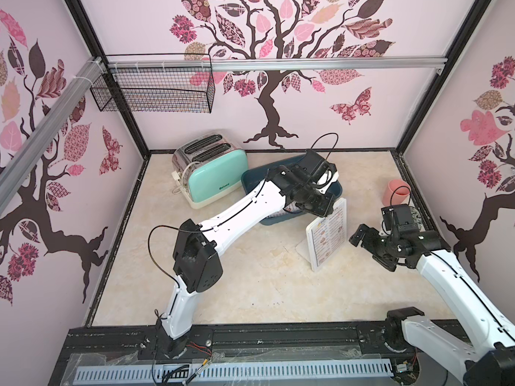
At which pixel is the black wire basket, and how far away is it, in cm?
(188, 89), 81.5 cm
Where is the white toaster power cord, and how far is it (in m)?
(180, 189), 1.064 m
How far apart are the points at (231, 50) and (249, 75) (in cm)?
11.2
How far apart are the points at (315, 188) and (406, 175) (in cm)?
71.2
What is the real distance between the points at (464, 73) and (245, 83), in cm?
77.4
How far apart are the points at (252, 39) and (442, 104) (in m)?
0.743
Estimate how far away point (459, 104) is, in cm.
84.3
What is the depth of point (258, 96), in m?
1.082
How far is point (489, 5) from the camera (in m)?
0.794
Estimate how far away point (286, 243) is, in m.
0.948
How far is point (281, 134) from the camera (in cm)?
122.1
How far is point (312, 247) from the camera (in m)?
0.801
